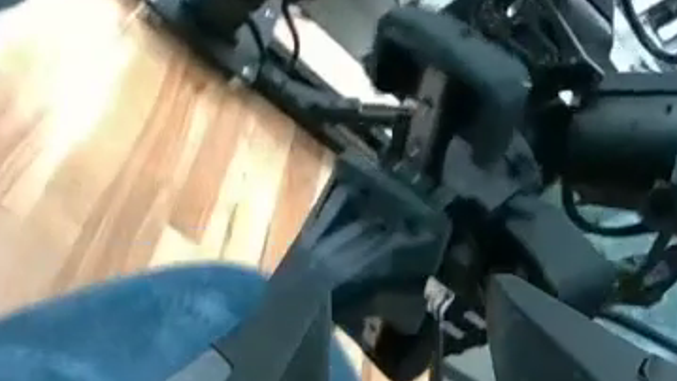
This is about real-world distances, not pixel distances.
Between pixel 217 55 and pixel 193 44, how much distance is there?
0.95 inches

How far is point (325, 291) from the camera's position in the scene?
95 millimetres

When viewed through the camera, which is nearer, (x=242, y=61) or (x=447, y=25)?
(x=447, y=25)

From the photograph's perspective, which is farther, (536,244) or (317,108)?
(317,108)

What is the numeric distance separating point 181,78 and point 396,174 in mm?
378

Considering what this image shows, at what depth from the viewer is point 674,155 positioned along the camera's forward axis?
0.25 m

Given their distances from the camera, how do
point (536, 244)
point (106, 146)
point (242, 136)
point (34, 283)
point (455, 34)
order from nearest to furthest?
point (455, 34) < point (536, 244) < point (34, 283) < point (106, 146) < point (242, 136)

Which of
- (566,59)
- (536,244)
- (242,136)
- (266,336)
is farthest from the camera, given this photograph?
(242,136)

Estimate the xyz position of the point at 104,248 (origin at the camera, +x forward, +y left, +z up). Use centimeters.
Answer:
(43.1, 16.2, -4.0)

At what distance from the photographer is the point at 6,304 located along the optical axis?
0.37 m

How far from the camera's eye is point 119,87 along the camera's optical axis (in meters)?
0.51

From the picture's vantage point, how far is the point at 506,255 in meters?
0.26

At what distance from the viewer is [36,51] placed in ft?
1.53

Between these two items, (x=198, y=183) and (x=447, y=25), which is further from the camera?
(x=198, y=183)

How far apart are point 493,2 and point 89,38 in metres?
0.35

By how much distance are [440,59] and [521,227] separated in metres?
0.09

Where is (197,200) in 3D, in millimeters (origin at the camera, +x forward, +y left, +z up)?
(510, 116, -9)

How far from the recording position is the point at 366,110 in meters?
0.66

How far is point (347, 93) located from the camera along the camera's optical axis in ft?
2.30

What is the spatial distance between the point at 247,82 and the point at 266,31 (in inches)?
2.76

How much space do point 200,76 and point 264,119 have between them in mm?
76

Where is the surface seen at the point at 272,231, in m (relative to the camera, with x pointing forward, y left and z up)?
(0.557, 0.059, -0.037)

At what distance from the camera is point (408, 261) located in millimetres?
228
